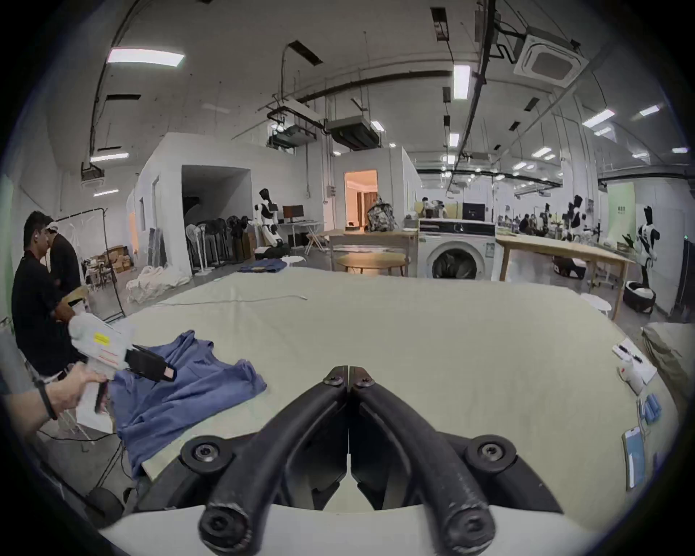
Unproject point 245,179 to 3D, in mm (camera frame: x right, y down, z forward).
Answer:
(-2660, -2574, 4576)

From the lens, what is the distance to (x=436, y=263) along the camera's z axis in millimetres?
1503

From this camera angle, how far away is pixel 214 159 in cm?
346.1

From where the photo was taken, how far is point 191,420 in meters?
0.248

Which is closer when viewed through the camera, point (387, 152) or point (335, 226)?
point (387, 152)

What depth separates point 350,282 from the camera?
982mm

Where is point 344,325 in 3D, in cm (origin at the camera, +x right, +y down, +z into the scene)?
(-1.0, 14.3, 60.2)

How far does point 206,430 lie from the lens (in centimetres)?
24.2

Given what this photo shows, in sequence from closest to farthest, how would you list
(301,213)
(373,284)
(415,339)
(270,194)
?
(415,339), (373,284), (270,194), (301,213)

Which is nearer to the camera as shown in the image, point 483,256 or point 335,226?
point 483,256

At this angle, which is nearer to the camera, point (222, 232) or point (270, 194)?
point (222, 232)

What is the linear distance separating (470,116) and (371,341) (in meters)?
6.270

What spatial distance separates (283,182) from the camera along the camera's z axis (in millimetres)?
5599

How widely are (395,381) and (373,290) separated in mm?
531

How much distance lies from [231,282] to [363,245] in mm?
1191

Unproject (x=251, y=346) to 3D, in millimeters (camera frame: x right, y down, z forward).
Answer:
(-259, 185, 495)

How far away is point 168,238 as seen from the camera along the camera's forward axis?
2.942 meters

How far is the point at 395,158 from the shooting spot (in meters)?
5.648

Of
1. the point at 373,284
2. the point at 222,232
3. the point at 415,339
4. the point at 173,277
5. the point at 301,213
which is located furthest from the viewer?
the point at 301,213

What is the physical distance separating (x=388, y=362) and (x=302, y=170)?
695.7 centimetres

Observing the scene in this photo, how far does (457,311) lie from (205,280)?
12.849 feet

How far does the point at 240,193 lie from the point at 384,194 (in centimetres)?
427.1

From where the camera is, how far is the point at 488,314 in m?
0.592
